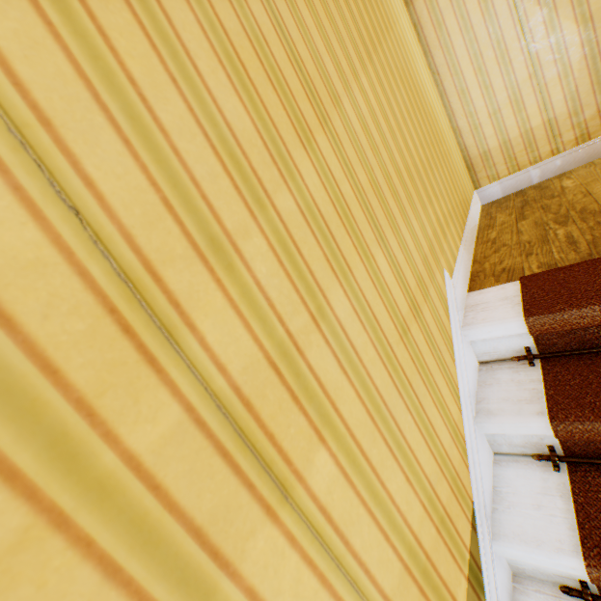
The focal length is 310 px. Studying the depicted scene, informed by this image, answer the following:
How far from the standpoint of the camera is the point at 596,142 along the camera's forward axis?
2486 mm

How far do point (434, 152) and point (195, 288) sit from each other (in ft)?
7.03

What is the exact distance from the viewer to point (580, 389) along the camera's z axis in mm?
1147

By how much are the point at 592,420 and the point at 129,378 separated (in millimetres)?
1400

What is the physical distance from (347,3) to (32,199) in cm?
174

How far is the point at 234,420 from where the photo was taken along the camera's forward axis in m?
0.47

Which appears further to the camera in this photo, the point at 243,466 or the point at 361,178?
the point at 361,178

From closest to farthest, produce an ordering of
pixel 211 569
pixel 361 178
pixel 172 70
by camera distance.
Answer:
1. pixel 211 569
2. pixel 172 70
3. pixel 361 178

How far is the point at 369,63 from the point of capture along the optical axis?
1465mm

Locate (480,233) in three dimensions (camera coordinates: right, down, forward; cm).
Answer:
(141, -52, 241)

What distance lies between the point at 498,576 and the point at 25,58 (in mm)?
1756

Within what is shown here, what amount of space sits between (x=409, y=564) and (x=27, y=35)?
1.16 metres

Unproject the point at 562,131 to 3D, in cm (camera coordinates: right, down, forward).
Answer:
(216, -139, 255)

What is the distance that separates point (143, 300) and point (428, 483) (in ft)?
2.97

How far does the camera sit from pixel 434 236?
1560 millimetres

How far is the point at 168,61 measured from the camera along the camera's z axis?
55 cm

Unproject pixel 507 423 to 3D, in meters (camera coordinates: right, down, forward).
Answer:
(0.81, 0.48, 1.20)

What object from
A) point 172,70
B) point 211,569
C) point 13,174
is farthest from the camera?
point 172,70

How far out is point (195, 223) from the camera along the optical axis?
19.9 inches

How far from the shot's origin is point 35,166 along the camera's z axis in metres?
0.36

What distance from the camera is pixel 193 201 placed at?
0.51 metres

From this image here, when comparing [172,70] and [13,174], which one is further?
[172,70]

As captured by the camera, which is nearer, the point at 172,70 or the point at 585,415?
the point at 172,70
